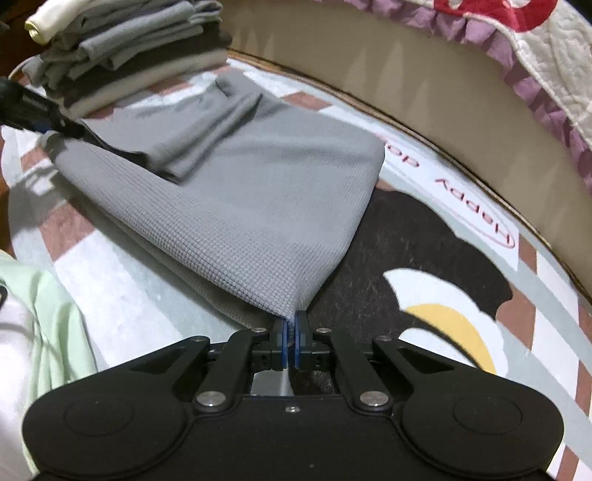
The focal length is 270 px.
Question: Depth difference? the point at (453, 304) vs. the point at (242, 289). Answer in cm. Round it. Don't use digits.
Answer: Eight centimetres.

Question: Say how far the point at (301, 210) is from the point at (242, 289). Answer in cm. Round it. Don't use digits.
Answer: Ten centimetres.

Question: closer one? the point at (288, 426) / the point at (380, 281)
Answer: The point at (288, 426).

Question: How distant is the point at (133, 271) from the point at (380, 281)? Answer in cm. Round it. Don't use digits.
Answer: Twenty centimetres.

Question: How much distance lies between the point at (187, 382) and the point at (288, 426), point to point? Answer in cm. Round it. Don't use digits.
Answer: Three centimetres.

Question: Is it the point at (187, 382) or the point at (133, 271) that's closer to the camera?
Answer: The point at (187, 382).

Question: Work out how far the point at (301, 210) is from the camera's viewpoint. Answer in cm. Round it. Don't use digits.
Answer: Twenty-two centimetres.

